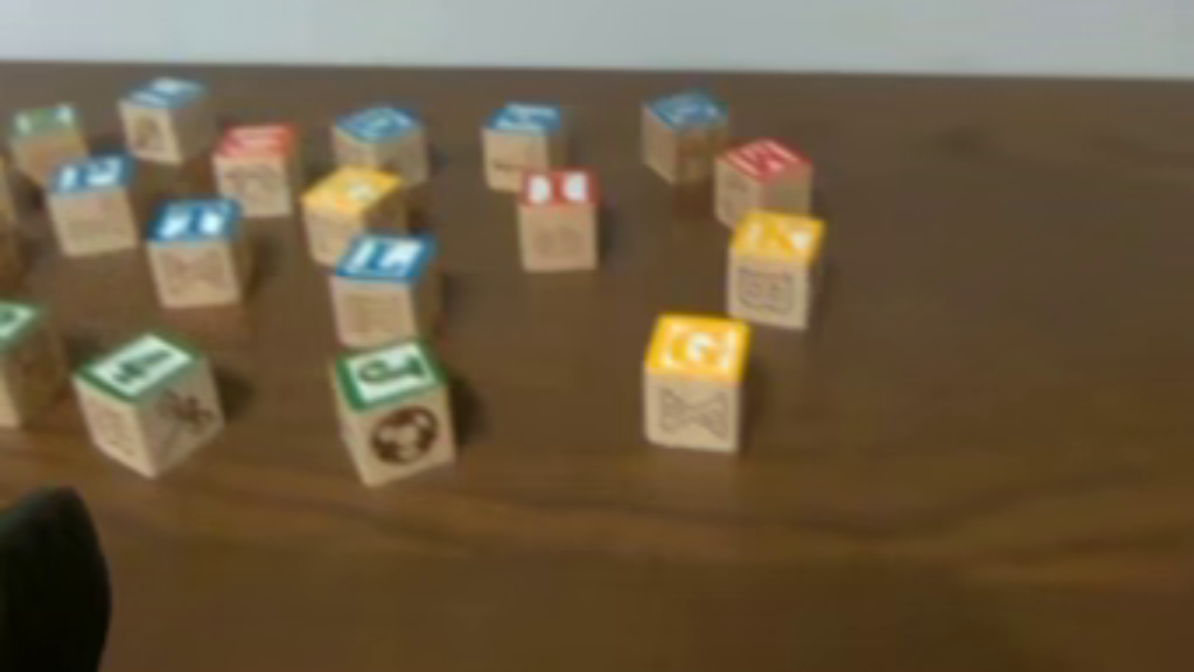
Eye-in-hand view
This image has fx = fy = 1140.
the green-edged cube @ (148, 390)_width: 41 mm
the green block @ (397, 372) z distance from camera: 352 mm
